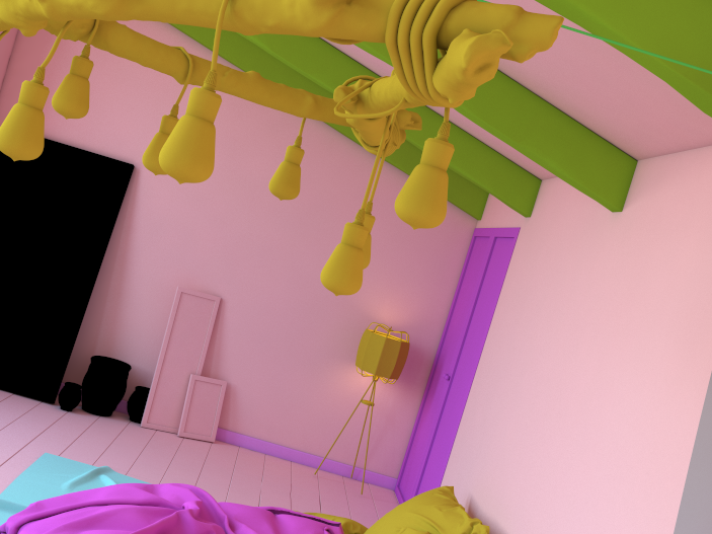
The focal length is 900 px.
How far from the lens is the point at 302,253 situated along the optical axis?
327 inches

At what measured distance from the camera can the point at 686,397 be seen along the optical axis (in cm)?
343

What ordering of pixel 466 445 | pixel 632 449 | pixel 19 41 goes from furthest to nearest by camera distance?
pixel 19 41 → pixel 466 445 → pixel 632 449

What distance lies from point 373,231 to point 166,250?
1.90 metres

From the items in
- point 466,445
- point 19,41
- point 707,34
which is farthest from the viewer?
point 19,41

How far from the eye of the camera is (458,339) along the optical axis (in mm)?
7649

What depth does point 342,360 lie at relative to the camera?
329 inches

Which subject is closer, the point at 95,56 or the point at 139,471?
the point at 139,471

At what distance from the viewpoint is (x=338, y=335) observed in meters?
8.35

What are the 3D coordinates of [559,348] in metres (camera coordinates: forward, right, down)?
(5.04, 1.14, 0.45)

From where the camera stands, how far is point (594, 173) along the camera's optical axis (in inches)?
185

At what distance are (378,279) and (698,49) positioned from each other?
579 cm

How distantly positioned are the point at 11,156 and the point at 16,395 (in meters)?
6.29

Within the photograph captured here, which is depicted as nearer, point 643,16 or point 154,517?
point 643,16

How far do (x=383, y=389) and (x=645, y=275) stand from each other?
451 cm

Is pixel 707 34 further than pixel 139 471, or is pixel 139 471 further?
pixel 139 471

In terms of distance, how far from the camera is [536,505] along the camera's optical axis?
4.65 metres

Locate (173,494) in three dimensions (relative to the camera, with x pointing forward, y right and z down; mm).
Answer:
(5114, -1041, 1301)

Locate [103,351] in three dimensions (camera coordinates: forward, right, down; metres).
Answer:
(8.20, -2.31, 0.77)

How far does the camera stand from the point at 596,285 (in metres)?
4.77

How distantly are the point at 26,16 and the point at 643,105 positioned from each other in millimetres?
2751

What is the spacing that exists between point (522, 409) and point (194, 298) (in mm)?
3739

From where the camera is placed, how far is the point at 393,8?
1524 mm
